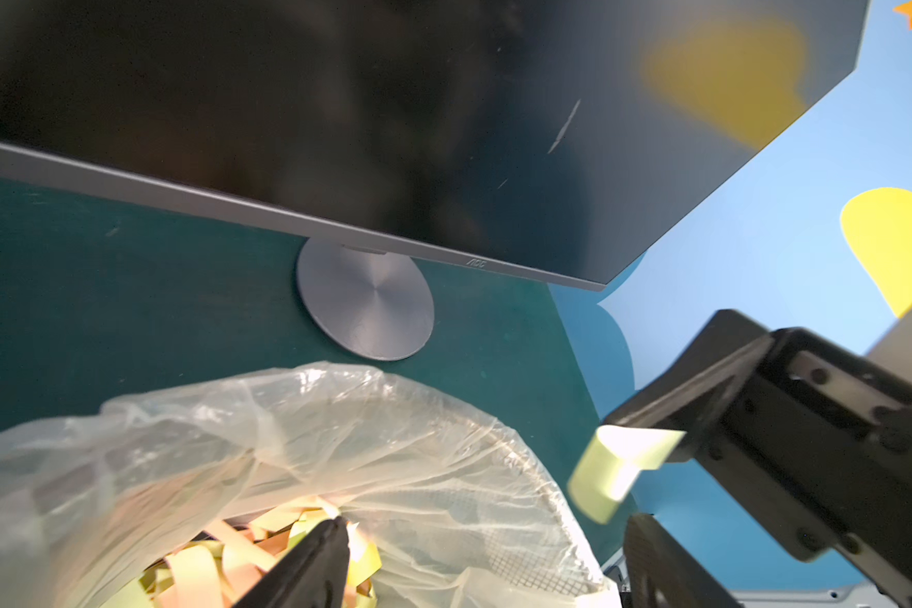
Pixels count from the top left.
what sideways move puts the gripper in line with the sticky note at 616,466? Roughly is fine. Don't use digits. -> Right four centimetres.
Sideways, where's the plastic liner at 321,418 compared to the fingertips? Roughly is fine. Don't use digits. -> Left six centimetres.
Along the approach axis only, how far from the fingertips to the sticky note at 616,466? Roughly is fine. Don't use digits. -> Two centimetres.
